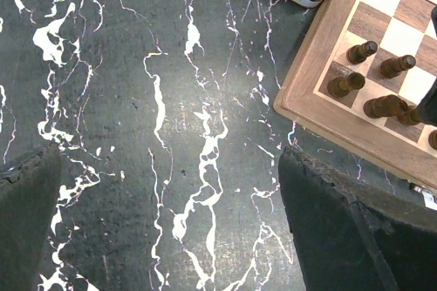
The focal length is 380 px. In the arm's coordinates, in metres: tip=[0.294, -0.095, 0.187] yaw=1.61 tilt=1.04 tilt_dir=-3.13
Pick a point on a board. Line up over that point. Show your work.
Board: at (327, 109)
Where the gripper would land: (160, 161)
Offset right in the image ≈ 0.135 m
Offset up in the image ≈ 0.042 m
Image right, in the arm's axes = (cos(yaw), sin(yaw)) = (cos(1.61), sin(1.61)) = (-0.039, 0.999)
Image up, in the arm's axes = (-sin(yaw), cos(yaw)) = (-0.999, -0.039)
Move = offset right × image right + offset up × image up = 0.135 × (-0.039, 0.999) + 0.042 × (-0.999, -0.039) = (-0.047, 0.133) m
New position = tip + move = (0.294, -0.095) + (-0.047, 0.133) = (0.247, 0.038) m
Distance to move = √((-0.047)² + 0.133²) = 0.141 m
Lined up before moving (within 0.02 m)? 0.141 ≥ 0.02, so no
